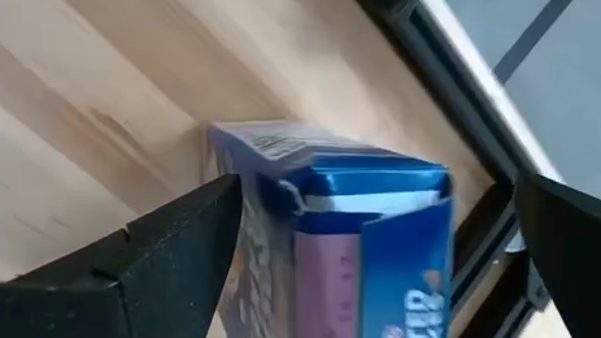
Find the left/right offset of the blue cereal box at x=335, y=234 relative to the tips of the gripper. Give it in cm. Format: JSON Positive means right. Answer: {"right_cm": -1.2}
